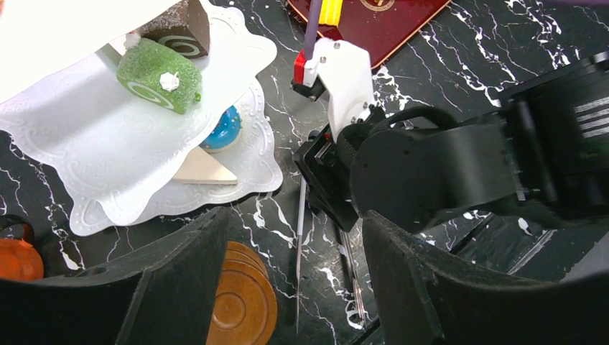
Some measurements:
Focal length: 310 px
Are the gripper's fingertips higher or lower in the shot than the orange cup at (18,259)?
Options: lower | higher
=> higher
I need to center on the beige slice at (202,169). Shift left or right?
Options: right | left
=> left
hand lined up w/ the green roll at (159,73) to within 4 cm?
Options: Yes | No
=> No
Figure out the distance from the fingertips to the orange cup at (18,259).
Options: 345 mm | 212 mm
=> 345 mm
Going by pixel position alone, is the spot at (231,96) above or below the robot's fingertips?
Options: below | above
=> above
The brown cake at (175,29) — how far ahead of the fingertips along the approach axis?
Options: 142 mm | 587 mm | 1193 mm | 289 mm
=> 142 mm
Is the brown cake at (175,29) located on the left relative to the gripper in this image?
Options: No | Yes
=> Yes
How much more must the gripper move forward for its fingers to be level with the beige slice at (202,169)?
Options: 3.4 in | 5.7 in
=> 5.7 in
